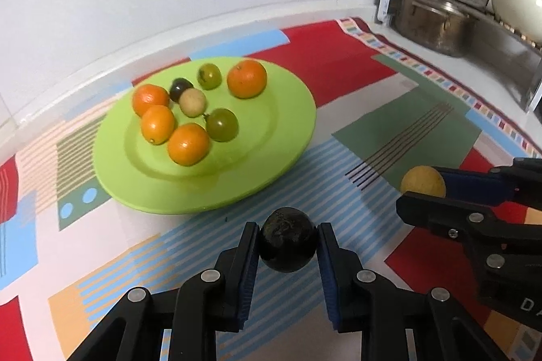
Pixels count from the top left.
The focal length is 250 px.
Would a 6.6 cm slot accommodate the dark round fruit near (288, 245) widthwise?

Yes.

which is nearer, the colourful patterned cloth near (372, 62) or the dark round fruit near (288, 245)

The dark round fruit.

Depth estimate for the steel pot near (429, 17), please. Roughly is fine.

About 37 cm.

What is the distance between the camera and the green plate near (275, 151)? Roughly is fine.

About 19 cm.

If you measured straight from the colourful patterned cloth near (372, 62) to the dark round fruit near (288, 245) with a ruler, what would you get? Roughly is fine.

About 33 cm.

